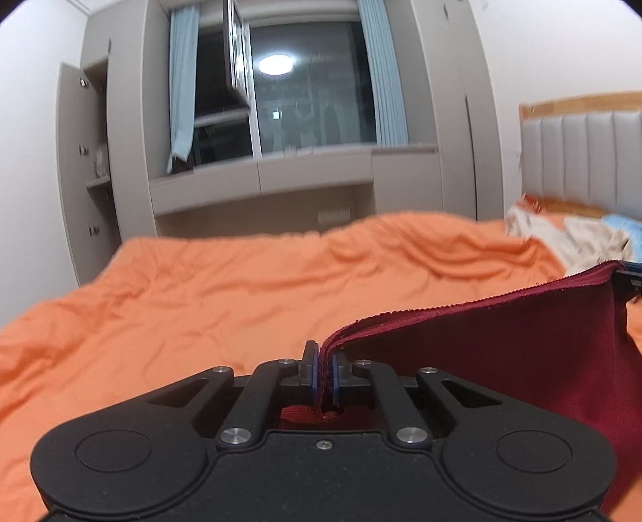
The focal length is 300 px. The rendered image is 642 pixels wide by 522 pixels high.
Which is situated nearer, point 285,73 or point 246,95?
point 246,95

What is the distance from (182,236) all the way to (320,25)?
2.239 meters

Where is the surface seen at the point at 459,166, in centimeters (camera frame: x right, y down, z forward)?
(90.1, -75.1, 178.5)

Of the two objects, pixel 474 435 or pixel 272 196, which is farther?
pixel 272 196

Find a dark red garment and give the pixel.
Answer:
(502,353)

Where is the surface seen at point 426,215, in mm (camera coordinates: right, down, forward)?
(329, -203, 925)

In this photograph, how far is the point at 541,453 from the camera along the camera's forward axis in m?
0.044

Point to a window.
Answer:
[313,109]

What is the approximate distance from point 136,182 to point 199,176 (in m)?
0.434

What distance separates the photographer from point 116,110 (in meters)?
1.354

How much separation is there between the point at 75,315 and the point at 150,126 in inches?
59.87

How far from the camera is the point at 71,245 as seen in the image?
4.461 feet

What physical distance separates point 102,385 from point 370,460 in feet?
1.924

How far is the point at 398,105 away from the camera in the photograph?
6.655 ft

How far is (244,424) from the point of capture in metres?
0.065

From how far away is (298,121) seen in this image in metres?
2.346

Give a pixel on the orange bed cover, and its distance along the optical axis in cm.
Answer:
[241, 289], 86.0 cm

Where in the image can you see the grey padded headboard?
(582, 157)

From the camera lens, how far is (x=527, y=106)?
47.12 inches

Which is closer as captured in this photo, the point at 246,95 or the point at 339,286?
the point at 339,286

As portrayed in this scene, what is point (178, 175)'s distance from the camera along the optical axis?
1.598 m
